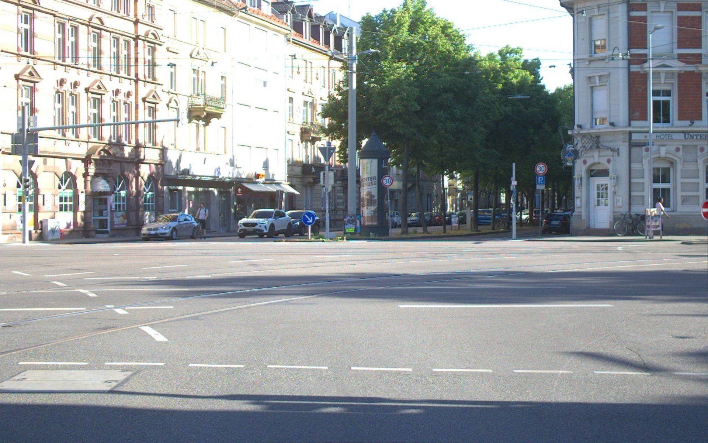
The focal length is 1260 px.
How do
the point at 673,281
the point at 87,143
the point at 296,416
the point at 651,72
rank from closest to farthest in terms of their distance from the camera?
the point at 296,416, the point at 673,281, the point at 651,72, the point at 87,143

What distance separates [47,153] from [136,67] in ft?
38.1

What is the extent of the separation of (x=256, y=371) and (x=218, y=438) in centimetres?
286

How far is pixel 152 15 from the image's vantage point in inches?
2905

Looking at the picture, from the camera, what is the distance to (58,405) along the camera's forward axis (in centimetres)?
887

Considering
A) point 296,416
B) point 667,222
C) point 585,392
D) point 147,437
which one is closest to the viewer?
point 147,437

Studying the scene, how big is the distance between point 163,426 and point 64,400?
104 cm

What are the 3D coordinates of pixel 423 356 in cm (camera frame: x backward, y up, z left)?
(-1184, -130, -67)

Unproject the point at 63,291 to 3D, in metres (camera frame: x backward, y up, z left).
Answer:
(-19.18, -1.12, 4.38)

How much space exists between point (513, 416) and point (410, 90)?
5914 centimetres

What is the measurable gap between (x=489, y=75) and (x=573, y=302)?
53116 millimetres

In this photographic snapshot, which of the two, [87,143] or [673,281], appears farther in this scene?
[87,143]

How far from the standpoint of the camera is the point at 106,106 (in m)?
69.4

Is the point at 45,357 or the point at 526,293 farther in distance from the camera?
the point at 526,293

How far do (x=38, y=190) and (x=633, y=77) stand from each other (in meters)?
27.7

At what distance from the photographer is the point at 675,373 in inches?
436

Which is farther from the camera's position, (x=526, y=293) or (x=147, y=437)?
(x=526, y=293)

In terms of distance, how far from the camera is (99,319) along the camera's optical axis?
14.9 m

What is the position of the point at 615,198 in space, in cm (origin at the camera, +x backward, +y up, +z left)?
(-5874, 86, -1228)

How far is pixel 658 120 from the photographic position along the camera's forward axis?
189 feet

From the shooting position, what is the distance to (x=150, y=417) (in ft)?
27.8

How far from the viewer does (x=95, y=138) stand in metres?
67.4

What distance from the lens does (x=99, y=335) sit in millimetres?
13082
